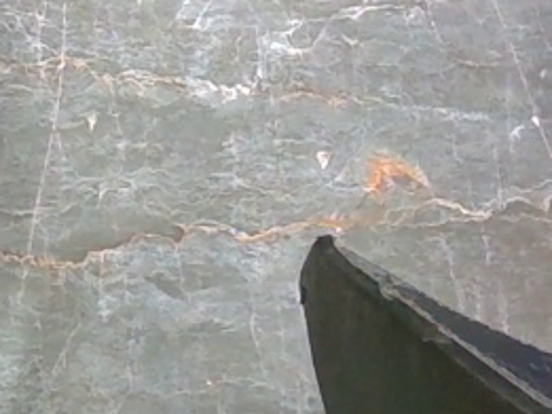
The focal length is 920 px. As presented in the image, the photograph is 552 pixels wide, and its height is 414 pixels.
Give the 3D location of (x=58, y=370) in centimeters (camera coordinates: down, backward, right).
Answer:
(4.7, -25.5, -6.2)

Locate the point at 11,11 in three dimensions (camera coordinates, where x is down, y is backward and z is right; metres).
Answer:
(-0.062, -0.276, -0.082)

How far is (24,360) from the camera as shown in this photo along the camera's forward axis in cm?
25.3

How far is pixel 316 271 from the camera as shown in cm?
15.3

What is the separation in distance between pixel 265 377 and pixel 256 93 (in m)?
0.09

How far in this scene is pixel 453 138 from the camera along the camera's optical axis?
30.9 centimetres

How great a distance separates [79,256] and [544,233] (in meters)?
0.14

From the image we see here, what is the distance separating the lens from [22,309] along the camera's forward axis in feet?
0.84

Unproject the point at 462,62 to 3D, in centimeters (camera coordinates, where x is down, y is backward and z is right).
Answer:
(-4.7, -31.7, 5.8)

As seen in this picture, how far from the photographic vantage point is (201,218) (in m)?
0.28

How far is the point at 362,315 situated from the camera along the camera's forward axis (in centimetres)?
13.0

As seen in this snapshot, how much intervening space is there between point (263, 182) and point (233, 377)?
0.06m

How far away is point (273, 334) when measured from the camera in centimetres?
27.6

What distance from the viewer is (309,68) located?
0.986 feet

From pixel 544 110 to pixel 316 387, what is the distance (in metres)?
0.12

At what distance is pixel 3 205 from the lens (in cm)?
26.1
